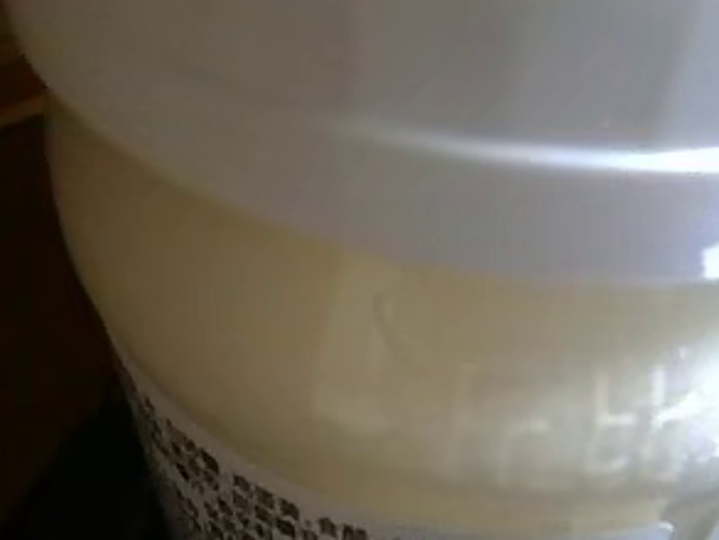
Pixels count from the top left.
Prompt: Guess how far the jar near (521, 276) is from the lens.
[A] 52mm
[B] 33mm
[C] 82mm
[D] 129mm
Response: A

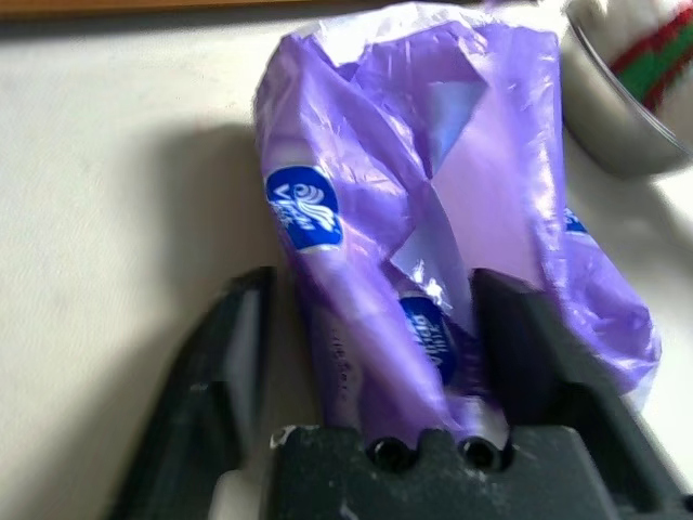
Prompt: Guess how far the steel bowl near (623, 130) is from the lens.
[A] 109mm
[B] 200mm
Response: B

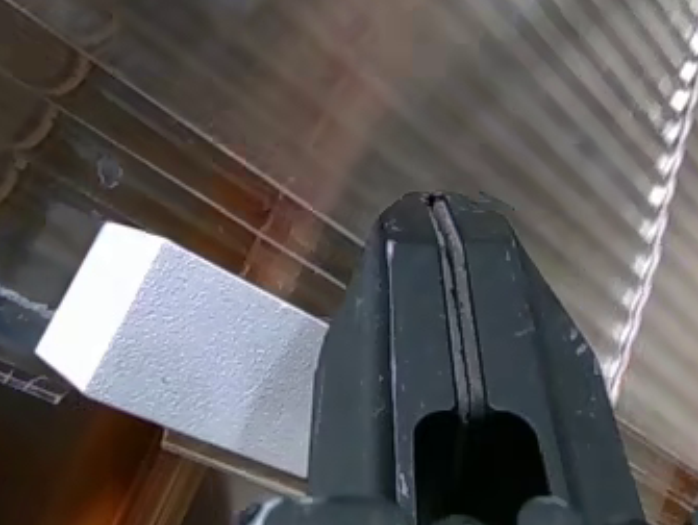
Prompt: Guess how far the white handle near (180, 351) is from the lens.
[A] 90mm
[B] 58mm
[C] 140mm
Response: A

